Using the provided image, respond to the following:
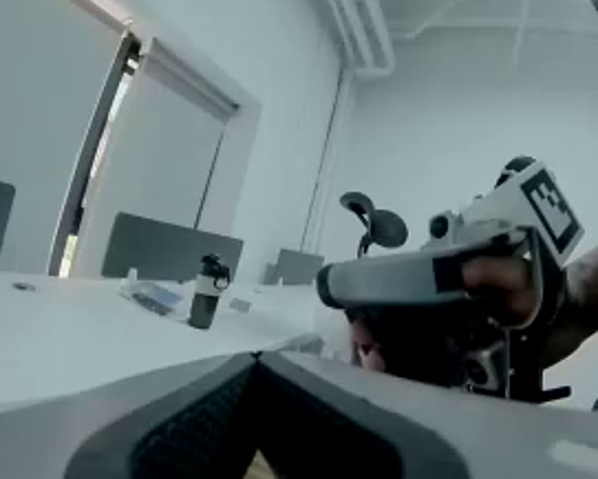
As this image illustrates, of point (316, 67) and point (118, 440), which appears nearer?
point (118, 440)

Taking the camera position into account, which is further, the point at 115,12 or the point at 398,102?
the point at 398,102

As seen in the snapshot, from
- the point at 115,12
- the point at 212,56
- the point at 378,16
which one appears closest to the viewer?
the point at 115,12

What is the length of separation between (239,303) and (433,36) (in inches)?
120.29

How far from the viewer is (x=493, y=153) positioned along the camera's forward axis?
2.561 meters

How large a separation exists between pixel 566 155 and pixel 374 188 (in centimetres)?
165.4

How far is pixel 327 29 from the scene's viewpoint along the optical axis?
2.458 meters

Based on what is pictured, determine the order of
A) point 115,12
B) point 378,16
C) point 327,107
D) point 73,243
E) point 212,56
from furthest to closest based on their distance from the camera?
point 327,107 → point 378,16 → point 212,56 → point 73,243 → point 115,12

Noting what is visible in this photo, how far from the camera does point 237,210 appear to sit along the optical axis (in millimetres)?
1784

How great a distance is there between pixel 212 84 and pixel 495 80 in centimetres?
248.4

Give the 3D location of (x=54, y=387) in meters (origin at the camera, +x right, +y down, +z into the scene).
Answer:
(-0.357, 0.234, 0.409)

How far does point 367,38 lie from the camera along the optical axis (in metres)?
2.489

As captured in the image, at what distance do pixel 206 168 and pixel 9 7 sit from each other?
1243 millimetres

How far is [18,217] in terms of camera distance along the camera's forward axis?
88.6cm

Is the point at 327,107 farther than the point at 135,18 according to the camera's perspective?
Yes

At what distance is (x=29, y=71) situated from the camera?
2.579ft

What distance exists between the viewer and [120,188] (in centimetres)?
129.4

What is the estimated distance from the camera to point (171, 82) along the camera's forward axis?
141.0 centimetres

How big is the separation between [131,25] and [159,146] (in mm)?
569

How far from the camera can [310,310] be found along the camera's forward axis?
167.7 cm

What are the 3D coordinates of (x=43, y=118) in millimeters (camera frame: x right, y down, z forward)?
(-856, -392, 878)

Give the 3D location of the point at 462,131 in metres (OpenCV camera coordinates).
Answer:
(1.420, -0.893, 2.657)

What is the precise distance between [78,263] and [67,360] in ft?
2.798
